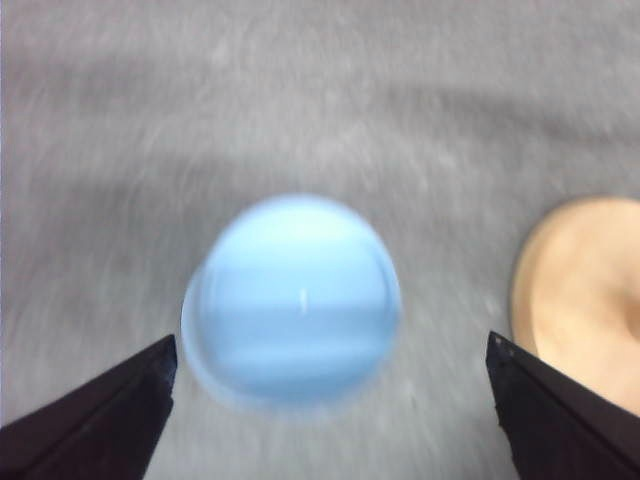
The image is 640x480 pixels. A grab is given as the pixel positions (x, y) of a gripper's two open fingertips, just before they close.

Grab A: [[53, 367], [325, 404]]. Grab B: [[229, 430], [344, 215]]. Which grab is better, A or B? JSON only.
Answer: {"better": "B", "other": "finger_hits_object"}

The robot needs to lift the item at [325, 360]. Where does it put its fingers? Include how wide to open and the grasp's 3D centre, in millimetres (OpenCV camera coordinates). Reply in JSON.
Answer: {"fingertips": [[238, 205], [344, 418]], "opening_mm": 81, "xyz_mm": [-15, 24, 157]}

